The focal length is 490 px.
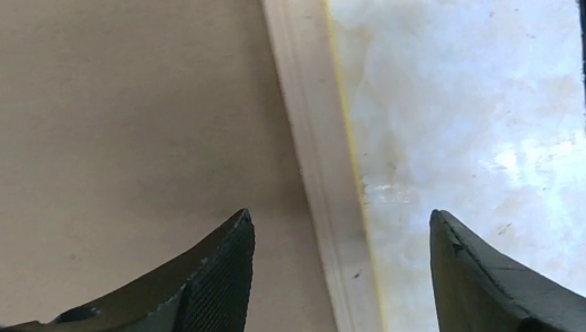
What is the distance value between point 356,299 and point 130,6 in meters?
0.124

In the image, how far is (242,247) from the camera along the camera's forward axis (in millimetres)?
131

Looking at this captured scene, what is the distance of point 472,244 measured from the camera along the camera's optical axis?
0.387 feet

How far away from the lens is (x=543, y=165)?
0.154m

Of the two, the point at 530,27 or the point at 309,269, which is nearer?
the point at 530,27

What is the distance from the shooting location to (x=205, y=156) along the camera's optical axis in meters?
0.158

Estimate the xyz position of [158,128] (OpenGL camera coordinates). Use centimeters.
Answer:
(-4.1, 1.2, -15.6)

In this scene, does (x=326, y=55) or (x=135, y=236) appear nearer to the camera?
(x=326, y=55)

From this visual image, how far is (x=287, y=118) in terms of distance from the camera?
0.503 ft

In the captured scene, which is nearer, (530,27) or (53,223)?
(530,27)

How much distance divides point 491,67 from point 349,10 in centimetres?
4.7

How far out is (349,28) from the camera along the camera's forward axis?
0.142 meters

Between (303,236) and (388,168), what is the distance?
3.7 cm

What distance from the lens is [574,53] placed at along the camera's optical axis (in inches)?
5.45

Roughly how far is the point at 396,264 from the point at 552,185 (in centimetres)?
6.1

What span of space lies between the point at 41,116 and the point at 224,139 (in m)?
0.056

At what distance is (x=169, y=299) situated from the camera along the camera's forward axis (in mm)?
86

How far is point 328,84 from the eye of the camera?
149 mm

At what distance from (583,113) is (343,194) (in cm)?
8.2

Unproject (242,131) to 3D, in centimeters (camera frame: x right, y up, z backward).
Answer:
(-1.5, 1.1, -15.6)

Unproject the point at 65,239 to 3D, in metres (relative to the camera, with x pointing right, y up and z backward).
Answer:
(-0.076, -0.025, -0.173)
